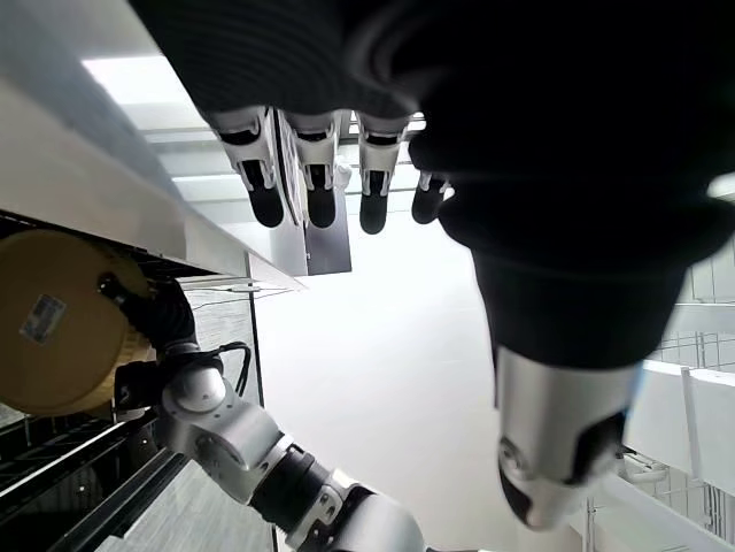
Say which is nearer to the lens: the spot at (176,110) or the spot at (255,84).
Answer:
the spot at (255,84)
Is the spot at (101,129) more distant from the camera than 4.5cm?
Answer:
yes
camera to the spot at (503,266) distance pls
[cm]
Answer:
approx. 5.5cm
